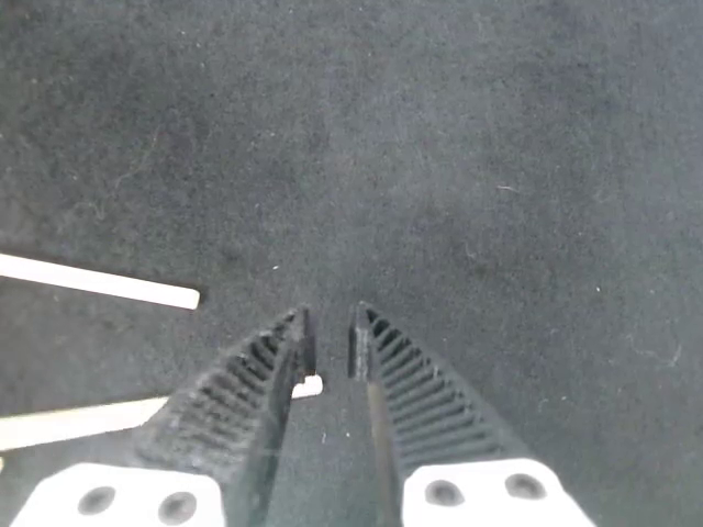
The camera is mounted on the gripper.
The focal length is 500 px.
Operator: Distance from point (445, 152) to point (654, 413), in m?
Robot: 0.125 m
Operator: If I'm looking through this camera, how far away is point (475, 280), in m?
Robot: 0.175 m
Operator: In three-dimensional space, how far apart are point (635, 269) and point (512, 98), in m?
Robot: 0.078 m
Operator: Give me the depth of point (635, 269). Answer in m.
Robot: 0.185 m
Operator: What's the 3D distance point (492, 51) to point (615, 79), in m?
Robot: 0.048 m
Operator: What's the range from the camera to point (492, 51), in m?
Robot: 0.178 m
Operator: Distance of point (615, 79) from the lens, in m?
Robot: 0.185 m
